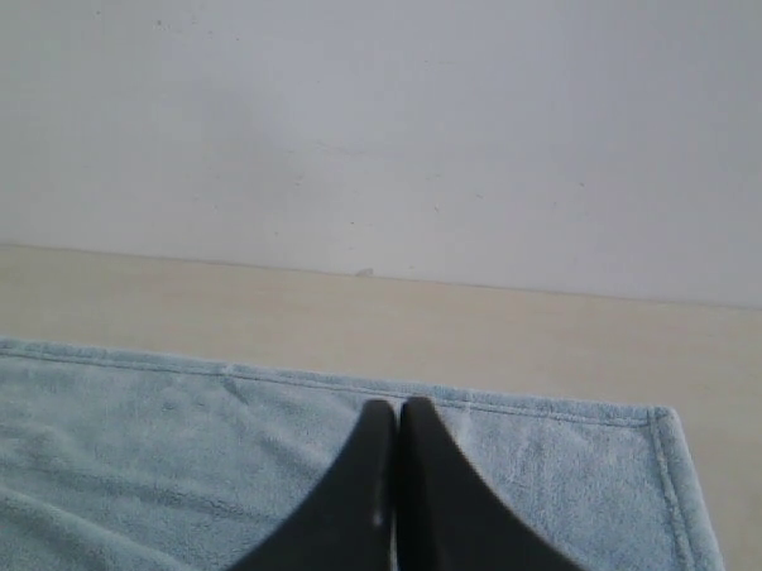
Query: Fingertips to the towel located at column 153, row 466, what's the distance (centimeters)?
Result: 36.4
